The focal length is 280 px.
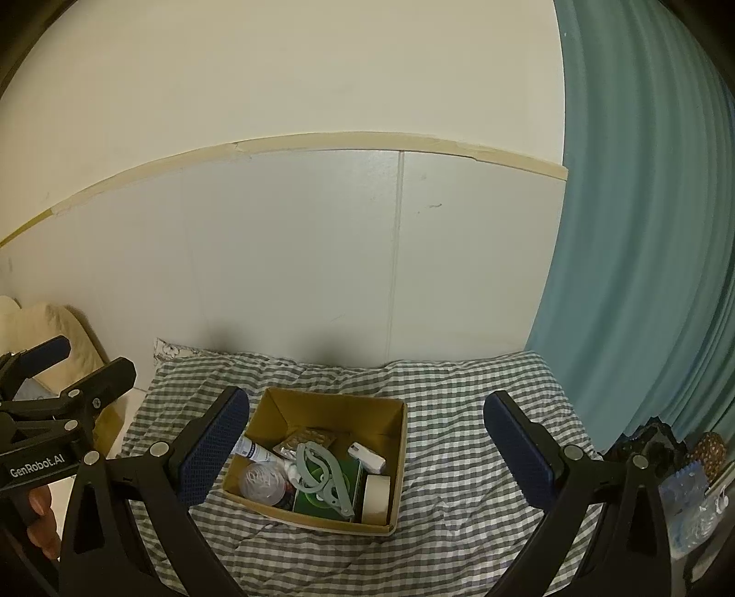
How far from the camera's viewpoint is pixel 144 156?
1.386ft

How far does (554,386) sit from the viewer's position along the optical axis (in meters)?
0.46

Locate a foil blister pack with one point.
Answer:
(308, 438)

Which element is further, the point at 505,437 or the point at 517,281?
the point at 517,281

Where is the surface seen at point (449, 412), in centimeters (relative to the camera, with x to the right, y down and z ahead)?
(15.9, 20.0, 48.9)

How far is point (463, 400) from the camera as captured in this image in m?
0.51

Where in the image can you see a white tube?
(252, 450)

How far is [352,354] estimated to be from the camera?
2.134 ft

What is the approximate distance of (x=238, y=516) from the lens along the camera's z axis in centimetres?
32.8

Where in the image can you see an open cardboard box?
(321, 398)

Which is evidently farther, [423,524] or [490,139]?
[490,139]

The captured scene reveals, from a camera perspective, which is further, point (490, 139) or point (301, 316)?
point (301, 316)

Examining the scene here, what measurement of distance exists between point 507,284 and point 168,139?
0.80m

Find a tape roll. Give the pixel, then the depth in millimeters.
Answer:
(377, 498), 326 millimeters

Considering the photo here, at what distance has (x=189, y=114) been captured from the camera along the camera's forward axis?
15.40 inches

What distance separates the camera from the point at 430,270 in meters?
0.55

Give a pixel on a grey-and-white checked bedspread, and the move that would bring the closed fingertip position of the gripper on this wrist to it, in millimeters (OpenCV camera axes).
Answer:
[459, 459], offset (154, 217, 268)

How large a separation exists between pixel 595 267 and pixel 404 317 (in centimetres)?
56.7

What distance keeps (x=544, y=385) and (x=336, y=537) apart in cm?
47.3

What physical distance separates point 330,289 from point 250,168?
0.962ft

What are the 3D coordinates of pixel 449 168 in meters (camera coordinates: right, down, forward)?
(0.154, -0.250, 0.455)

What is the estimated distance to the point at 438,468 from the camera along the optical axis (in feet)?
1.27

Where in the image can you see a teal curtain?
(643, 229)
